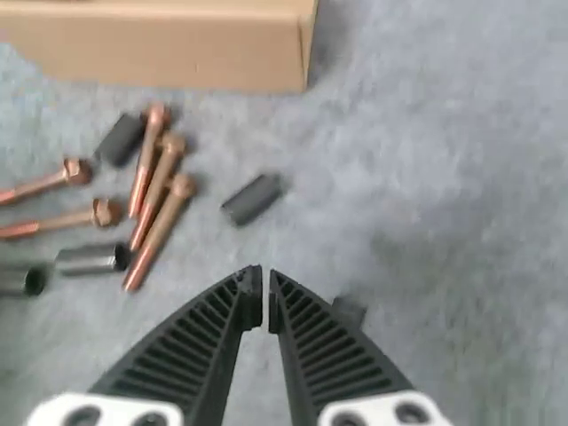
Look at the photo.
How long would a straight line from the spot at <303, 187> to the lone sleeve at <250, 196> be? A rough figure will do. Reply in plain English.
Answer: The spot at <303, 187> and the lone sleeve at <250, 196> are 34 millimeters apart.
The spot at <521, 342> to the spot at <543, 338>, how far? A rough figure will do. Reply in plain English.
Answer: The straight-line distance between the spot at <521, 342> and the spot at <543, 338> is 12 millimeters.
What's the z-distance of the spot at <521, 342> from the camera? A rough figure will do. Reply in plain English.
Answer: The camera is separated from the spot at <521, 342> by 208 millimeters.
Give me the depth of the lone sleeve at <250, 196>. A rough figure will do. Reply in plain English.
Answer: The depth of the lone sleeve at <250, 196> is 230 millimeters.
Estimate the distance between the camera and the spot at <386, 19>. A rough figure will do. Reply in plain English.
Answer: The spot at <386, 19> appears at a camera distance of 280 millimeters.
